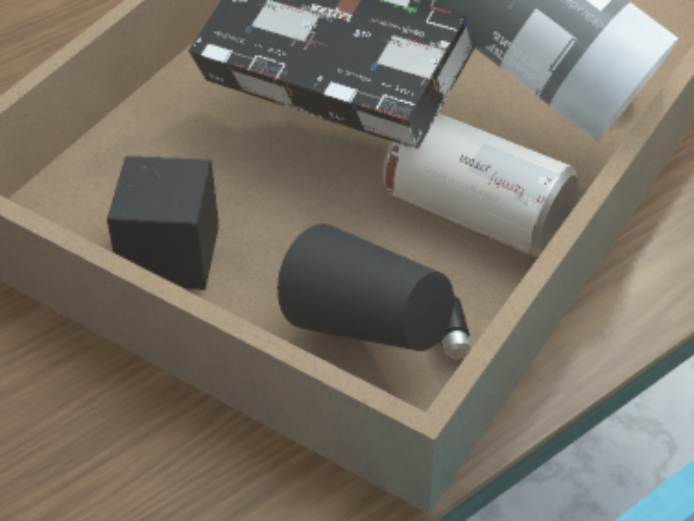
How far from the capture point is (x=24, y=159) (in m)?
0.909

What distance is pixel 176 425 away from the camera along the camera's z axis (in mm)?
780

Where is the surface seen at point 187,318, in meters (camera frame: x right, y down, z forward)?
(-0.095, 0.034, 0.748)

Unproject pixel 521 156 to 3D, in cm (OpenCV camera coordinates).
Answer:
(11.7, -7.0, 84.1)

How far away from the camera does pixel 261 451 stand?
2.517 feet

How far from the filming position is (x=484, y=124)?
3.156ft

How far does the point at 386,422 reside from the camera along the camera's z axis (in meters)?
0.696

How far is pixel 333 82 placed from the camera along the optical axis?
2.789 ft

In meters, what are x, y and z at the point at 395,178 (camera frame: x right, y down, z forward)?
(0.034, -0.057, 0.868)

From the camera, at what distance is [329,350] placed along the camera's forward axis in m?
0.814

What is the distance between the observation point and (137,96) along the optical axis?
0.988 metres

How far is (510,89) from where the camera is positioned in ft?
3.249
